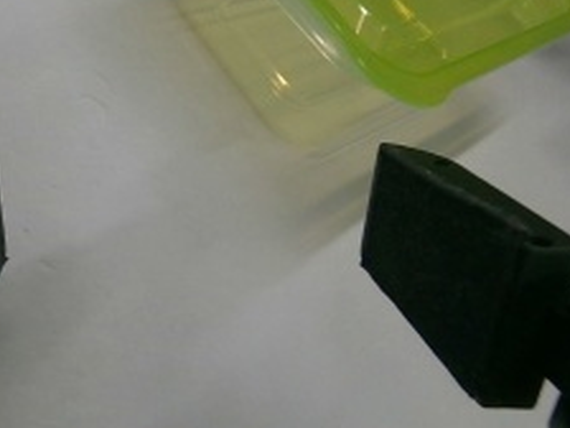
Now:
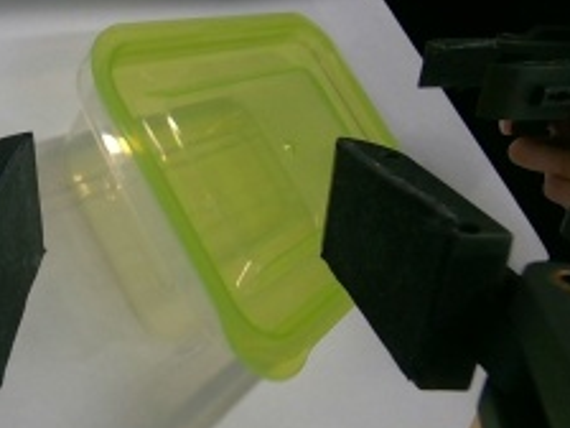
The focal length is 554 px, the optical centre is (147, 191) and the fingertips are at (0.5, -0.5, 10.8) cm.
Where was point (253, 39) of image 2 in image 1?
out of view
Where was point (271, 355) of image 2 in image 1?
[416, 89]
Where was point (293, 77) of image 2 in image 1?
out of view
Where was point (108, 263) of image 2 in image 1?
[229, 77]
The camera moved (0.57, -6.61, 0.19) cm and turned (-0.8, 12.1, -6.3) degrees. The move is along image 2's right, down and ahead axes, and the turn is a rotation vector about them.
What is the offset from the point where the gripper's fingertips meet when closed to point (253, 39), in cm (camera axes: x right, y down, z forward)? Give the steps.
Same point in image 1: out of view, so can't triangulate
Depth by eye ≈ 22.7 cm
Right of the camera = (x - centre x) × depth / focal length = (253 - 147) × 22.7 / 554 = 4.3 cm
Down from the camera = (y - centre y) × depth / focal length = (39 - 191) × 22.7 / 554 = -6.2 cm
From the fingertips = (right, down, depth) - fingertips = (4.3, -6.2, 22.7) - (0.5, -0.5, 10.8) = (3.8, -5.7, 11.9) cm
Between the fingers? no
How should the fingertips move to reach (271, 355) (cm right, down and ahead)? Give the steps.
Same point in image 1: (416, 89)
Lens distortion: small
Corrected for the turn = (416, 89) rotated by (0.8, -12.1, 6.3) degrees = (293, 111)
Shift in y = 111 - 355 = -244 px
Pixels from centre = 111 - 191 = -80 px
Depth = (focal length × move down - pixels from centre × move ahead) / shift = (554 × (-6.61) - (-80) × 0.19) / (-244) = (-3661.94 - (-15.2)) / (-244) = -3646.74 / (-244) = 14.9 cm
Right of the camera = (x - centre x) × depth / focal length = (271 - 147) × 14.9 / 554 = 3.3 cm
Down from the camera = (y - centre y) × depth / focal length = (355 - 191) × 14.9 / 554 = 4.4 cm
From the fingertips = (right, down, depth) - fingertips = (3.3, 4.4, 14.9) - (0.5, -0.5, 10.8) = (2.8, 4.9, 4.1) cm
Between the fingers? no
